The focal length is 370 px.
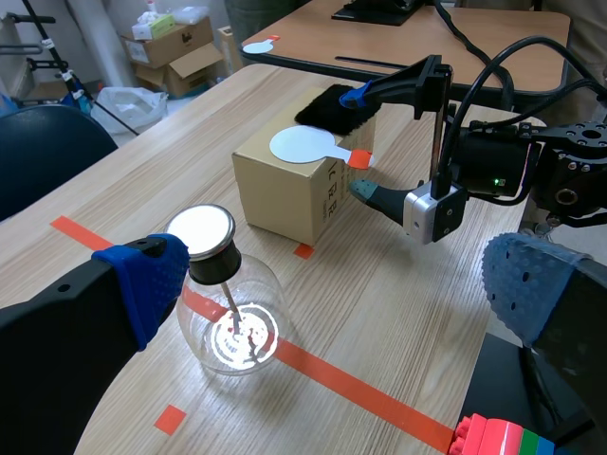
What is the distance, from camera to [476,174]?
32.7cm

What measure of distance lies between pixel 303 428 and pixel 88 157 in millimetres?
550

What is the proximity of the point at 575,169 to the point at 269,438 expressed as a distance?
0.322 m

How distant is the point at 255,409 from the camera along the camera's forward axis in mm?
315

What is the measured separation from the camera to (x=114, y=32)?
2041 millimetres

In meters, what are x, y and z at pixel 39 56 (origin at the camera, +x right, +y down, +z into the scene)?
(-1.405, -0.942, 1.940)

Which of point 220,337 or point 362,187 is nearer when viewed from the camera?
point 220,337

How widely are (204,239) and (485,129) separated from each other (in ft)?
0.828

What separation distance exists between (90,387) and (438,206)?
0.855ft

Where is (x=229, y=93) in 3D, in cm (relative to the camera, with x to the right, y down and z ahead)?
(-14.1, -26.3, 69.0)

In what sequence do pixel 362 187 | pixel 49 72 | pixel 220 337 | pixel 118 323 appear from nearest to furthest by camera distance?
pixel 118 323
pixel 220 337
pixel 362 187
pixel 49 72

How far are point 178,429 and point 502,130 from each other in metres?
0.371

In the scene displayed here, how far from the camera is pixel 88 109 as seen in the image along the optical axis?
1.837m

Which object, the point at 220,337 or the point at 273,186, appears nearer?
the point at 220,337

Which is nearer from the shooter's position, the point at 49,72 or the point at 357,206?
the point at 357,206

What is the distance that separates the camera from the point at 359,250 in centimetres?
42.5

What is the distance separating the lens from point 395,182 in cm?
50.1

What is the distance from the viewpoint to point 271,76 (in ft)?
2.390

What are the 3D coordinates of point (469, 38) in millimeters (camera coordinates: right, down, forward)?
(352, -423, 792)

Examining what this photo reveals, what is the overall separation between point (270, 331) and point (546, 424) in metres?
0.421

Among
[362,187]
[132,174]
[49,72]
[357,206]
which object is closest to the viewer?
[362,187]

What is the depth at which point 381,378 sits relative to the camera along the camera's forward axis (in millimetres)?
327

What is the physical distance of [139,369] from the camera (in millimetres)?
342
